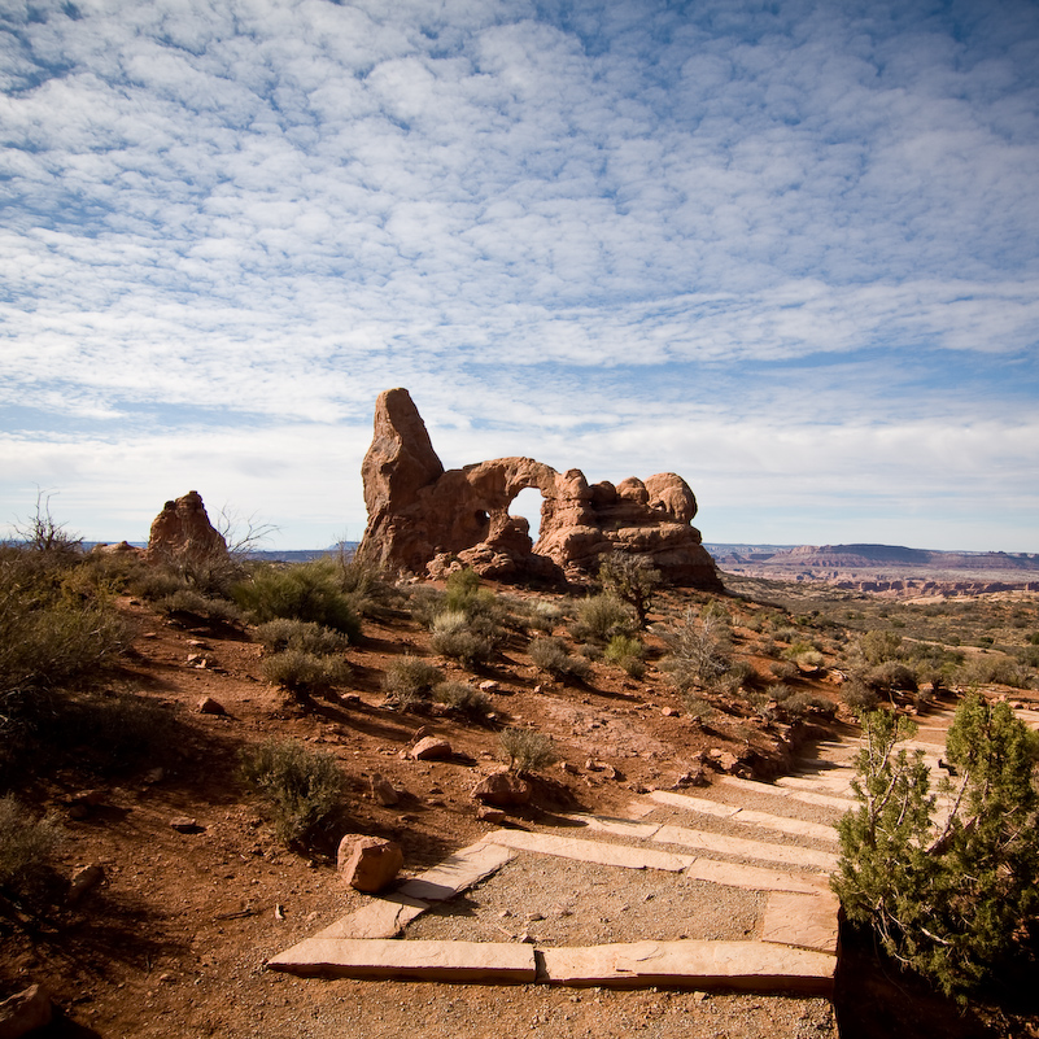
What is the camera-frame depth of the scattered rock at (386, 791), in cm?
603.1
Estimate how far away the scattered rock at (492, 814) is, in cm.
617.2
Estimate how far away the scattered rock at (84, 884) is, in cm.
397.4
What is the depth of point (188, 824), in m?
4.883
